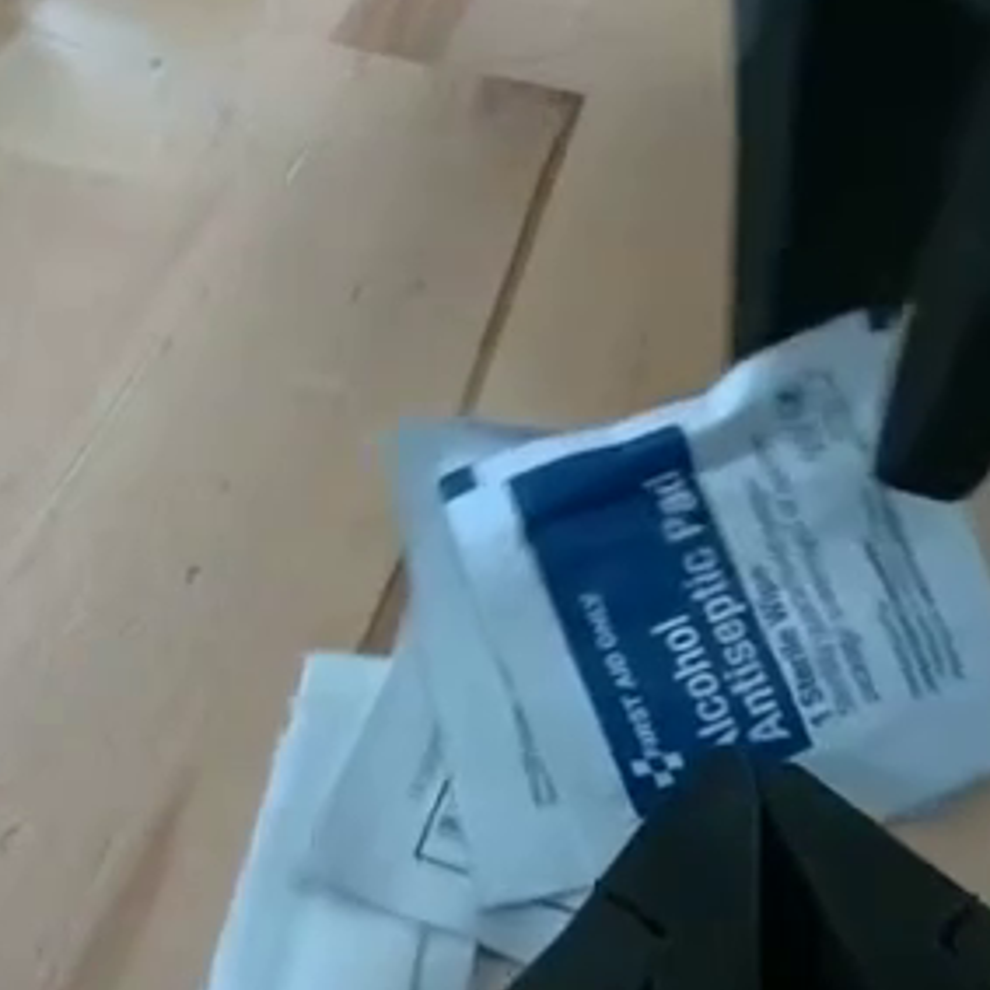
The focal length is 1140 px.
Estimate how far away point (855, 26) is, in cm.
11.5
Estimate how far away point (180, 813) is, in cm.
10.6
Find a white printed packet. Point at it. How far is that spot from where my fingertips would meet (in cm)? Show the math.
Where the fingertips would meet: pixel (765, 805), depth ≈ 11.0 cm
White printed packet: pixel (732, 599), depth ≈ 12.1 cm
Forward = object depth − fingertip depth = 12.1 − 11.0 = 1.1 cm
Right of the fingertips ≈ -0.2 cm
Down from the fingertips ≈ -2.0 cm
Straight-line distance = √(forward² + right² + down²) = √(1.1² + (-0.2)² + (-2.0)²) = 2.3 cm
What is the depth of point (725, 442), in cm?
12.5
